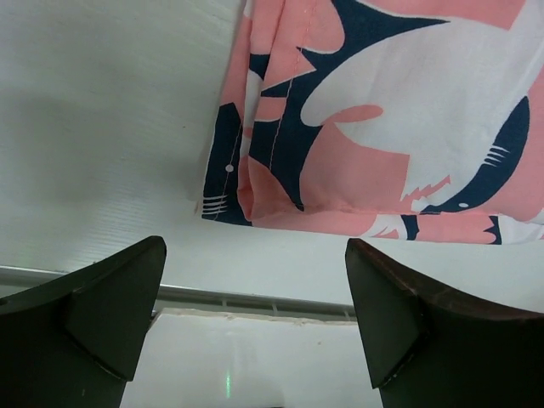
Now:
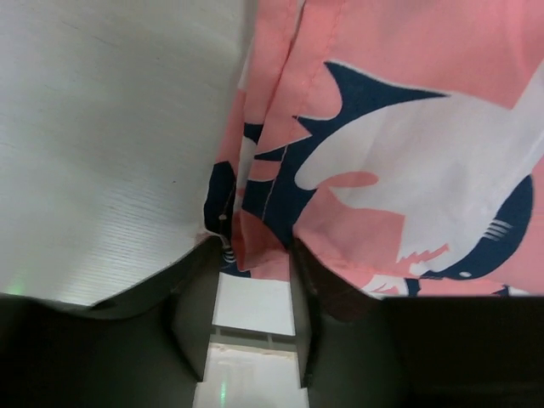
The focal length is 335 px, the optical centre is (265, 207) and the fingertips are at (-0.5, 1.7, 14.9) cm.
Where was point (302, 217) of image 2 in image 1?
[308, 157]
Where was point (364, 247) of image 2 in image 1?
[369, 187]
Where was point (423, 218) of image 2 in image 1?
[426, 151]
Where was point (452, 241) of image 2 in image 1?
[454, 172]
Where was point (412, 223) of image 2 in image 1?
[416, 157]
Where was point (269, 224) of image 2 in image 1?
[276, 174]
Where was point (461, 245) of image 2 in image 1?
[462, 175]
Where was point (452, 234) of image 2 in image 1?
[454, 164]
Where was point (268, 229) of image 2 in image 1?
[275, 179]
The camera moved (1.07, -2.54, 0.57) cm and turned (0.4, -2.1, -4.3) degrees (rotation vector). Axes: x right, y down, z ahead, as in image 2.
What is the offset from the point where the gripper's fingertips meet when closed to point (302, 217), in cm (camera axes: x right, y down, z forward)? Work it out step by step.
Match in image 1: (308, 157)
Lens distortion: small
Corrected for the turn = (308, 157) rotated by (-0.4, 2.1, 4.3) degrees = (324, 163)
Shift in y = 163 - 217 = -54 px
Pixels from centre = 163 - 207 = -44 px
Depth = (focal length * move down - pixels from centre * move ahead) / shift = (335 * (-2.54) - (-44) * 0.57) / (-54) = (-850.9 - (-25.08)) / (-54) = -825.82 / (-54) = 15.3 cm
Right of the camera = (x - centre x) * depth / focal length = (302 - 265) * 15.3 / 335 = 1.7 cm
Down from the camera = (y - centre y) * depth / focal length = (217 - 207) * 15.3 / 335 = 0.5 cm
Offset = (right, down, depth) - fingertips = (1.7, 0.5, 15.3) - (-0.5, 1.7, 14.9) = (2.2, -1.2, 0.4) cm
Would the fingertips close on that exact spot? maybe
